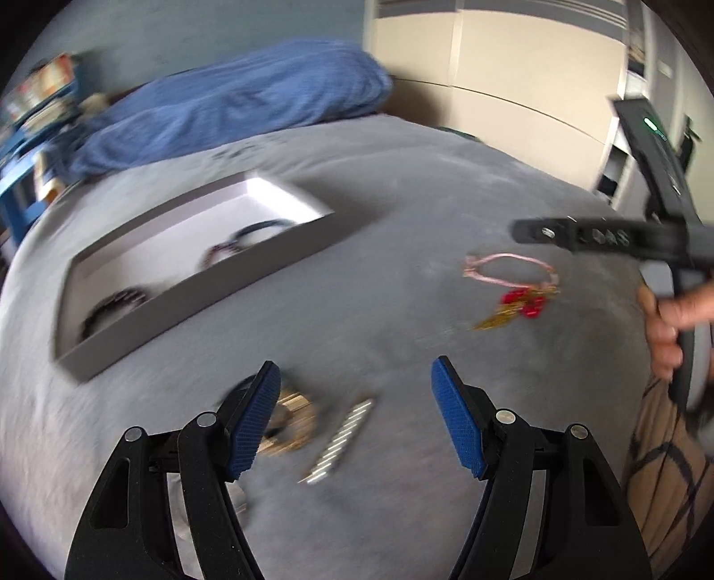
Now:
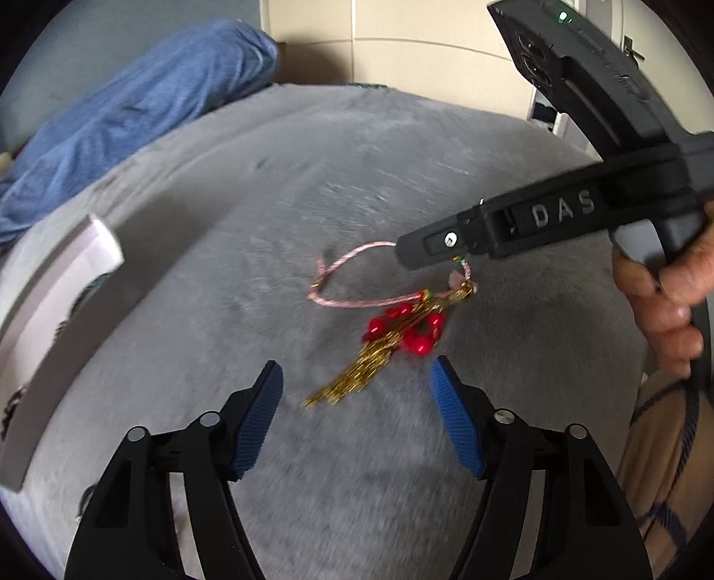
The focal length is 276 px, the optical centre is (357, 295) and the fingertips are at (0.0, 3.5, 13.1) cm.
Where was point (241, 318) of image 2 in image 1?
[422, 276]
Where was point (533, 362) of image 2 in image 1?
[582, 344]
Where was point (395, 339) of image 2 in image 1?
[520, 305]
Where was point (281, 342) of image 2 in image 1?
[453, 294]
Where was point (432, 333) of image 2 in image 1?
[538, 306]
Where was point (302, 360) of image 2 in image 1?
[468, 306]
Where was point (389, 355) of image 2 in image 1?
[516, 313]
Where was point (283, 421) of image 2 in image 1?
[458, 335]
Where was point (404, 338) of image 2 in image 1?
[523, 307]
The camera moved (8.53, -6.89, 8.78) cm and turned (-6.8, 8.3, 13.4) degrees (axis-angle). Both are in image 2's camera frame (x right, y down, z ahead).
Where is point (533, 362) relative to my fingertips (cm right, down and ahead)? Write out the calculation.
Match in image 1: (582, 344)
Lens distortion: too large to triangulate
Estimated depth ~ 12.7 cm
Right of the camera ~ 9.8 cm
Down from the camera ~ 3.8 cm
Offset = (right, down, depth) - fingertips = (9.8, 3.8, 12.7) - (0.0, 3.5, 13.1) = (9.8, 0.3, -0.4) cm
Would the fingertips close on that exact spot? no
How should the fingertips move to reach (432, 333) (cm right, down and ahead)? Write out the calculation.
Match in image 1: (538, 306)
Lens distortion: too large to triangulate
Estimated depth ~ 13.5 cm
Right of the camera ~ 3.8 cm
Down from the camera ~ 2.0 cm
Offset = (right, down, depth) - fingertips = (3.8, 2.0, 13.5) - (0.0, 3.5, 13.1) = (3.8, -1.5, 0.4) cm
Would the fingertips close on that exact spot? maybe
